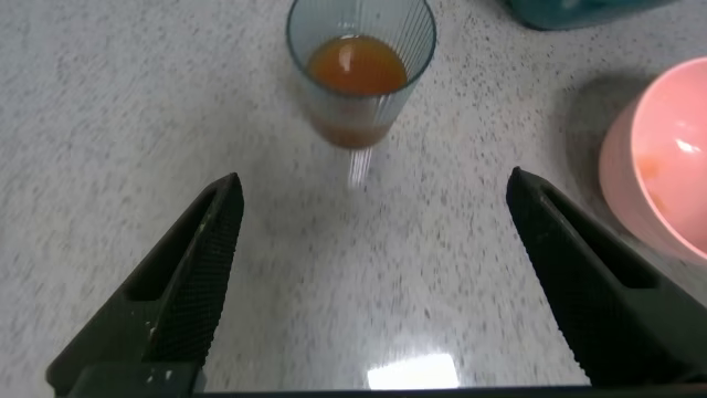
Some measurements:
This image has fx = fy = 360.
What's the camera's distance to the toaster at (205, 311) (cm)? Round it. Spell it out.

not found

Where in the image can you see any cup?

(361, 67)

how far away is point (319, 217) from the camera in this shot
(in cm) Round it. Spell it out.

twenty-eight centimetres

